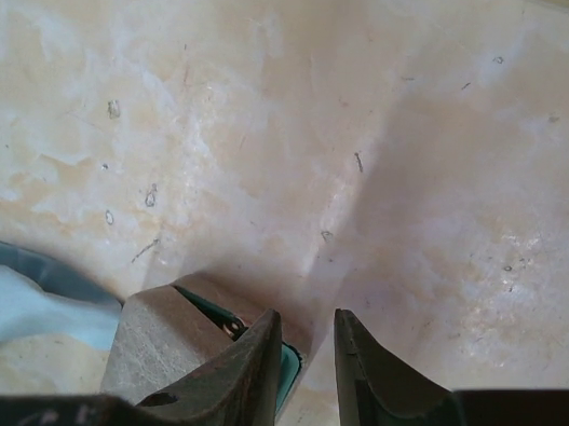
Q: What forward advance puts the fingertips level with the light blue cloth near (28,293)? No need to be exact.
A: 3 centimeters
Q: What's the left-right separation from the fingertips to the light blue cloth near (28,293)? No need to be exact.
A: left: 12 centimeters
